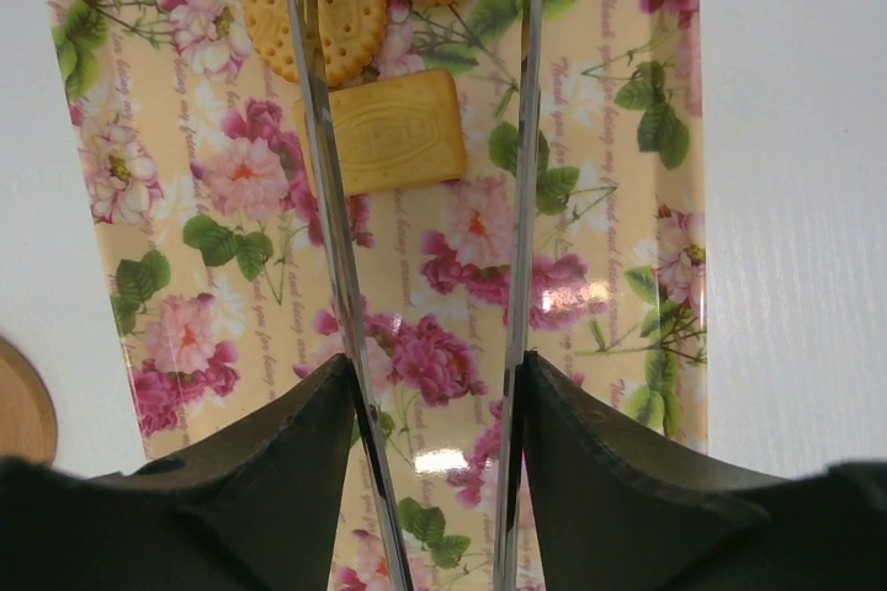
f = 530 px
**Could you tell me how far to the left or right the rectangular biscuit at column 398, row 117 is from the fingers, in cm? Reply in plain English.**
To line the gripper up with the rectangular biscuit at column 398, row 117, it needs to move 1.3cm left.

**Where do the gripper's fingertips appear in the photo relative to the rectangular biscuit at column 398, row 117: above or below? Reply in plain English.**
In the photo, the gripper's fingertips are below the rectangular biscuit at column 398, row 117.

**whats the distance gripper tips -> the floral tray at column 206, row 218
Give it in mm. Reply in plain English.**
Distance from the claw tips to the floral tray at column 206, row 218 is estimated at 115mm.

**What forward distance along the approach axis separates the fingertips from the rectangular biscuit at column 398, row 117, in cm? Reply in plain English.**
The fingertips would draw even with the rectangular biscuit at column 398, row 117 after a forward move of 8.0cm.

